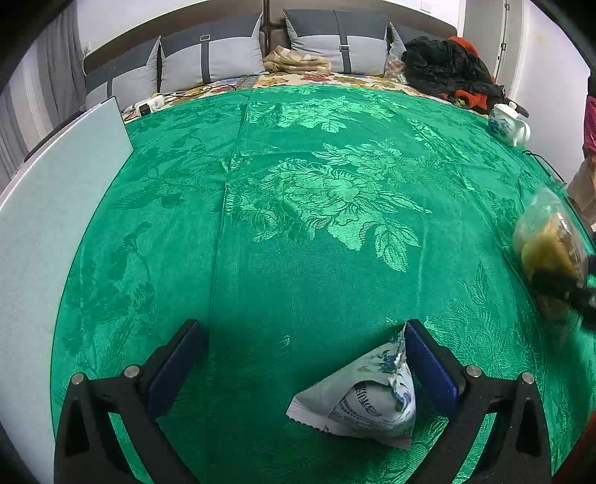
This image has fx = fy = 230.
At which pixel can you see the power strip, and how far away, in inches? Don't guess: give "unknown" if it isn't shown.

(147, 106), 23.7 inches

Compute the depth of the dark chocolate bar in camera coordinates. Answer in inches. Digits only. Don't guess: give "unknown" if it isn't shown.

unknown

